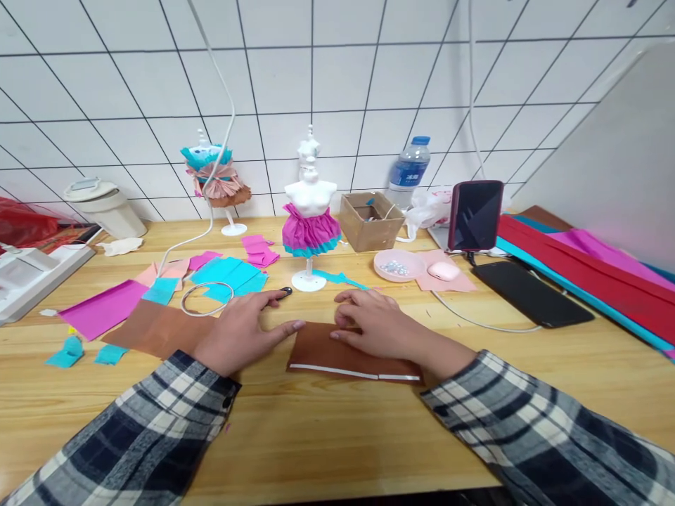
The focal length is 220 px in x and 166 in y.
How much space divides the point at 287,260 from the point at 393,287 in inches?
8.27

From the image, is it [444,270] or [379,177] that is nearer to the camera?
[444,270]

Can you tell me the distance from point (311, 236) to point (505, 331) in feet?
1.085

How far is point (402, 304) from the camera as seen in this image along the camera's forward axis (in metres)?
0.375

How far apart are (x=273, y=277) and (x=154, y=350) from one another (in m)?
0.220

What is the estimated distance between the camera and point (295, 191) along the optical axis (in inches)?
8.98

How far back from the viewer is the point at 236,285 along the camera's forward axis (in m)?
0.370

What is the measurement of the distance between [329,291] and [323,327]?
0.086 metres

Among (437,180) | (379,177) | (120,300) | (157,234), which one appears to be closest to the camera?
(120,300)

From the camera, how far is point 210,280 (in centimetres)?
36.8

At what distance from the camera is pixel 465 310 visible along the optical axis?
1.245 ft

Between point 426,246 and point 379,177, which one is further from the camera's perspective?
point 379,177

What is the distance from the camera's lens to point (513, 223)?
56.8cm

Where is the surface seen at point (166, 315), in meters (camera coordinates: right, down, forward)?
(-0.267, 0.131, 0.303)

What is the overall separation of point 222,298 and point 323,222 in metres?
0.244

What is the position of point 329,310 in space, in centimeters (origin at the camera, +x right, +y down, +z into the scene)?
(-1.4, 12.2, 34.8)

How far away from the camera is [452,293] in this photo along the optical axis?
0.405 m

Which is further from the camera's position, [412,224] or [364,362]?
[412,224]

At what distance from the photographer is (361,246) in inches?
18.26

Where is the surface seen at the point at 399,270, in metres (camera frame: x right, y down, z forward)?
(0.113, 0.044, 0.434)

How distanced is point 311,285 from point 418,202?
0.367m

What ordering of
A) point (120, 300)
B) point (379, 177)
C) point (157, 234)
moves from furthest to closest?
point (379, 177)
point (157, 234)
point (120, 300)

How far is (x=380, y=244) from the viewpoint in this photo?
0.465 m
